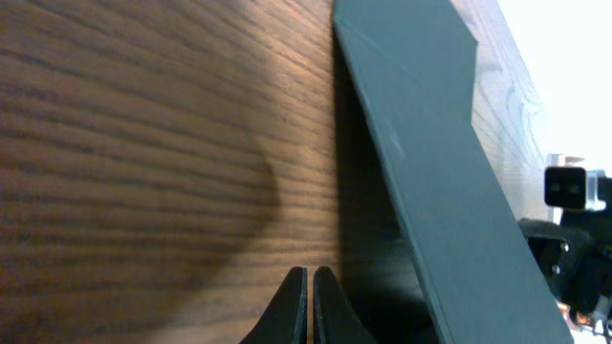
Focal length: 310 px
When you look at this picture and think about how far things are from the camera, which would you say is nearer, the spot at pixel (145, 78) or the spot at pixel (428, 93)?
A. the spot at pixel (145, 78)
B. the spot at pixel (428, 93)
-> A
What is the distance between the camera and the spot at pixel (143, 170)?
A. 8.4 centimeters
B. 4.8 centimeters
-> A
Of the spot at pixel (201, 141) and the spot at pixel (41, 60), which sits deeper in the scene?
A. the spot at pixel (41, 60)
B. the spot at pixel (201, 141)
-> B
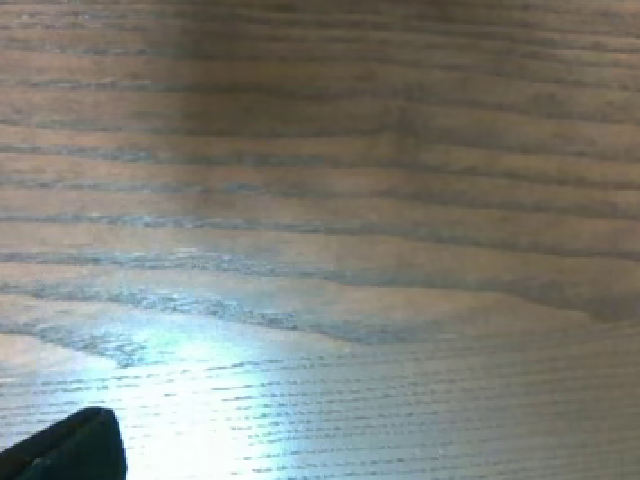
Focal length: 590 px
What is the distance between the camera and the spot at pixel (26, 256)?
A. 63.8 centimeters
B. 10.0 centimeters
C. 18.6 centimeters
D. 34.4 centimeters
-> C
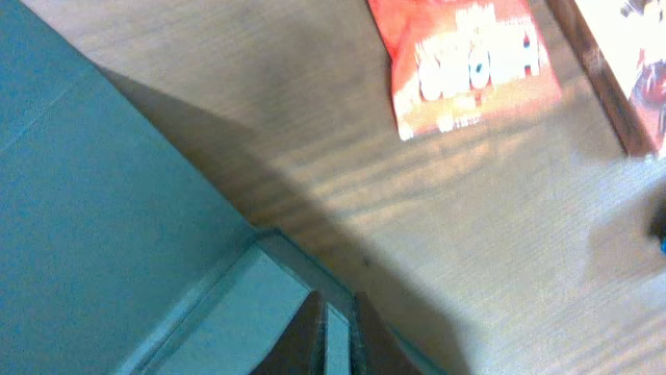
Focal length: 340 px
What is the distance between the camera and the spot at pixel (635, 330)?
A. 11.6 centimeters
B. 8.2 centimeters
C. 23.1 centimeters
D. 16.4 centimeters
-> C
